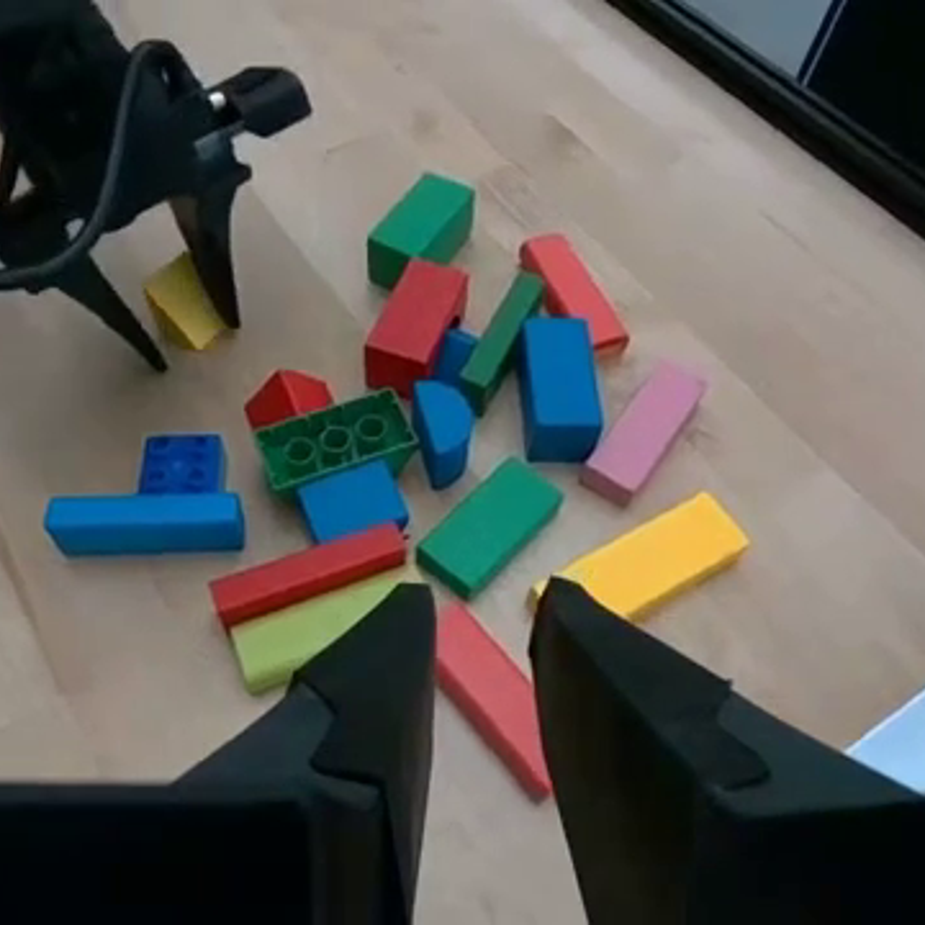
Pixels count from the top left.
[request] Would the small red plastic block at (250, 592) mostly fit inside a crop of the image's left half?
[reply] yes
[request] Suppose the green block at (492, 525) stays put and the small red plastic block at (250, 592) gets nudged away from it. Seen from the camera, does the small red plastic block at (250, 592) slide right or left?
[reply] left
